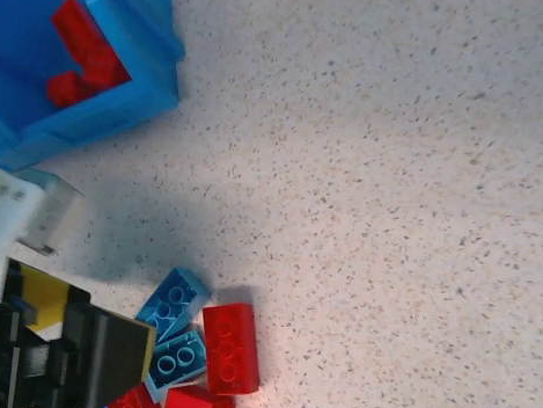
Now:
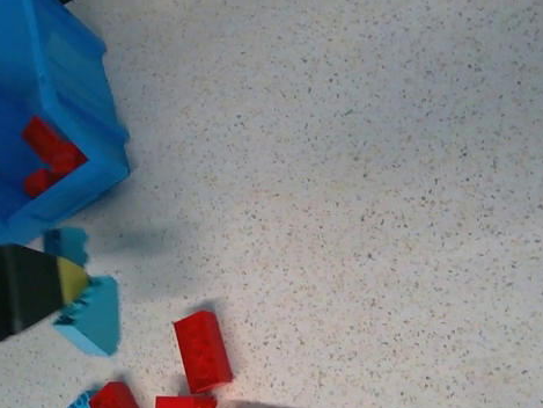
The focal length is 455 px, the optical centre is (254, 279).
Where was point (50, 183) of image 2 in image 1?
[79, 92]
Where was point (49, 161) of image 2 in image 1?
[81, 62]
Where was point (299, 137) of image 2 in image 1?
[404, 112]
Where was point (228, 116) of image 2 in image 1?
[317, 59]
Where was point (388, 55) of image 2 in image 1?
out of view
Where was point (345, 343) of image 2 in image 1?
[403, 386]
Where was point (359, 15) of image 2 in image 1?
out of view
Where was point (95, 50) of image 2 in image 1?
out of view
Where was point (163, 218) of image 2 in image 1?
[210, 171]
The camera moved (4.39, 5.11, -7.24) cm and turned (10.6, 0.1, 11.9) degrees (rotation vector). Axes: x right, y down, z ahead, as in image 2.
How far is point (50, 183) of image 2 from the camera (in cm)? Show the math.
Match in image 1: (79, 92)
Lens distortion: small
Corrected for the turn = (79, 92) rotated by (-10.6, -0.1, -11.9) degrees = (62, 221)
Parallax in y = 221 - 183 = 38 px
Pixels from centre = 221 - 279 = -58 px
Depth = (focal length × move down - pixels from centre × move ahead) / parallax = (455 × 5.11 - (-58) × (-7.24)) / 38 = (2325.05 - 419.92) / 38 = 1905.13 / 38 = 50.1 cm
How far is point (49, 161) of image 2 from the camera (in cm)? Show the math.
Match in image 1: (81, 62)
Lens distortion: small
Corrected for the turn = (81, 62) rotated by (-10.6, -0.1, -11.9) degrees = (60, 194)
Parallax in y = 194 - 161 = 33 px
Pixels from centre = 194 - 279 = -85 px
Depth = (focal length × move down - pixels from centre × move ahead) / parallax = (455 × 5.11 - (-85) × (-7.24)) / 33 = (2325.05 - 615.4) / 33 = 1709.65 / 33 = 51.8 cm
